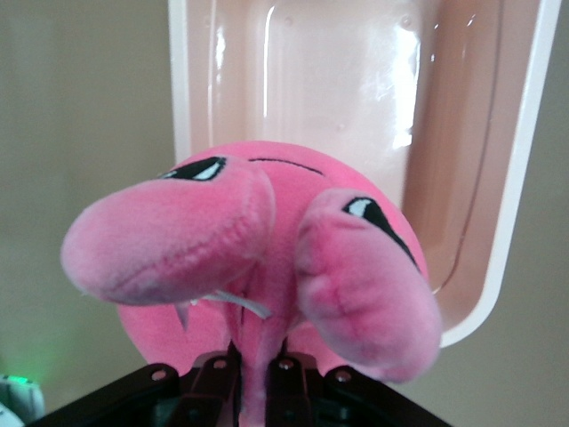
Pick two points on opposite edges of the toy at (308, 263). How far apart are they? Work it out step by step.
Real span ≈ 14.0 cm
Edges: (122, 321), (411, 232)
Span in the image = √((411 − 122)² + (321 − 232)²) = 302 px
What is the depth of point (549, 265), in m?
0.374
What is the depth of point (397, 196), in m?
0.364
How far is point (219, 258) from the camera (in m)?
0.107
